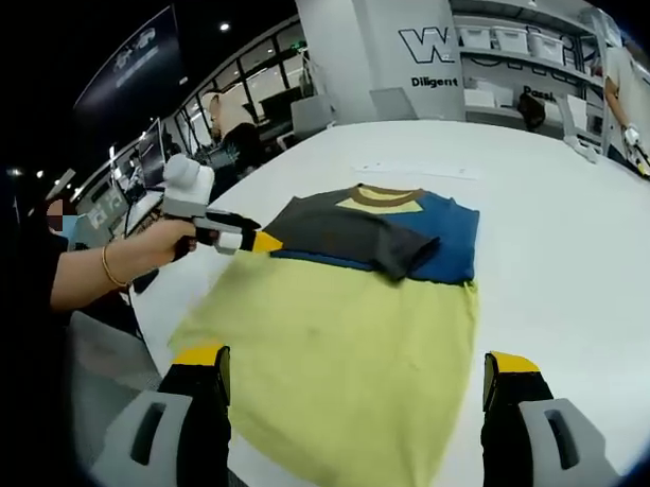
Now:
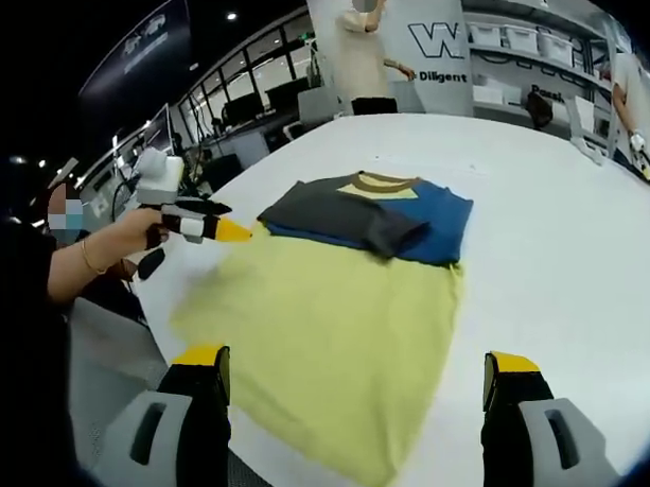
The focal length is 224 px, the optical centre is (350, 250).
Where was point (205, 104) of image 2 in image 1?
[200, 115]
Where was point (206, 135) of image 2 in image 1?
[201, 146]
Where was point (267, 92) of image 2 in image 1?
[261, 103]
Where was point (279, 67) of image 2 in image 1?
[272, 77]
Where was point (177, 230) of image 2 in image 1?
moved
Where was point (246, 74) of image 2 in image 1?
[240, 85]
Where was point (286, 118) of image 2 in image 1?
[280, 128]
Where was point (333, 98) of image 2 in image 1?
[326, 107]
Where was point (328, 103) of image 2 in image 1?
[321, 112]
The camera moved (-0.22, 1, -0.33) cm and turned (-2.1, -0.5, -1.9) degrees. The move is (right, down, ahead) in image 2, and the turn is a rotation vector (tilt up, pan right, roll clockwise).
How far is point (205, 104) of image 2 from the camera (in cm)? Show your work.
Match in image 1: (200, 115)
Lens distortion: too large to triangulate
Estimated depth ≈ 379.8 cm
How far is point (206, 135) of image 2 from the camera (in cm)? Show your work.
Match in image 1: (201, 146)
Lens distortion: too large to triangulate
Estimated depth ≈ 431.9 cm
